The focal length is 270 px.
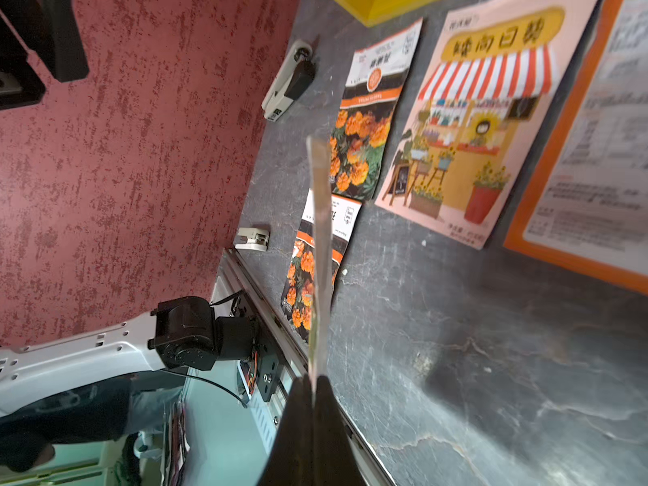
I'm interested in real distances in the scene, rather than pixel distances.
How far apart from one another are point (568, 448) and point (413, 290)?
11.9 centimetres

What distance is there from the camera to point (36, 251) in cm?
50.8

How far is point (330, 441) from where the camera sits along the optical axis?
0.067 meters

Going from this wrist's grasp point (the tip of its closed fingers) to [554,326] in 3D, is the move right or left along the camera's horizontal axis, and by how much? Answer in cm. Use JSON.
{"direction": "right", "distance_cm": 13.6}

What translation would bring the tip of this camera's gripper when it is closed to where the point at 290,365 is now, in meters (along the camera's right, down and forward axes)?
(-0.041, 0.105, 0.273)

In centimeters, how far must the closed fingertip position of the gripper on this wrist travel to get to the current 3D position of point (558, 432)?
15.1

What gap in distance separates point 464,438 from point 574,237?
5.41 inches

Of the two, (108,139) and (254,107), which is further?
(254,107)

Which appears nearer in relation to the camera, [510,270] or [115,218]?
[510,270]

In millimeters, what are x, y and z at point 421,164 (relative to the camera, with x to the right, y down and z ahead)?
(87, -66, 249)

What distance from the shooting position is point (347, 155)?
336 millimetres

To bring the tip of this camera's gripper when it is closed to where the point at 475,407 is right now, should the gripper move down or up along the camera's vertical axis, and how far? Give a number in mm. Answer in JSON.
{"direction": "down", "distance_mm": 53}

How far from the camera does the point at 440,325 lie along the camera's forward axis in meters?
0.216

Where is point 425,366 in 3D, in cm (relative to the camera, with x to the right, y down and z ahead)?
(7.9, 9.0, 22.0)

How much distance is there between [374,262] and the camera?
0.280m

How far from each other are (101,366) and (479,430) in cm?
40.8

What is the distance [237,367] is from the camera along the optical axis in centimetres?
47.8

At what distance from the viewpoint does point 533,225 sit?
178mm

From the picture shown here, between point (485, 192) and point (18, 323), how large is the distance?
2.738 feet

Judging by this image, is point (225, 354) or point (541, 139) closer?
point (541, 139)

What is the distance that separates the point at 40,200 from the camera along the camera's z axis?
19.23 inches

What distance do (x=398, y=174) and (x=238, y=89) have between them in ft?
1.696

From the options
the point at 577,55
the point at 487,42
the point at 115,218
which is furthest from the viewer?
the point at 115,218

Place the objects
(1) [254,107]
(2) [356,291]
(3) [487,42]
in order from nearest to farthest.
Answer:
(3) [487,42], (2) [356,291], (1) [254,107]

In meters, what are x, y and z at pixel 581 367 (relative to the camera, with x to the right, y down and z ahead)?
(0.136, 0.061, 0.153)

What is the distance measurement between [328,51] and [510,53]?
0.986 feet

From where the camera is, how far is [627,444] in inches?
5.40
